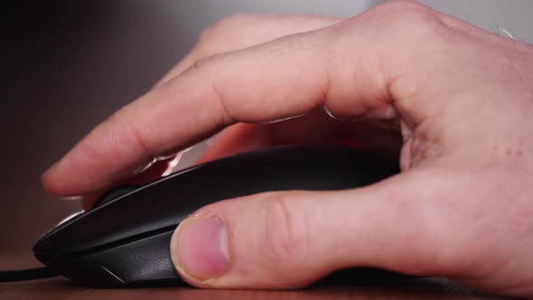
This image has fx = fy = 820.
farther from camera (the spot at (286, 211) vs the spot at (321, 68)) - the spot at (321, 68)
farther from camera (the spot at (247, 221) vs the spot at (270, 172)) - the spot at (270, 172)
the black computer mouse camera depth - 24.4 cm
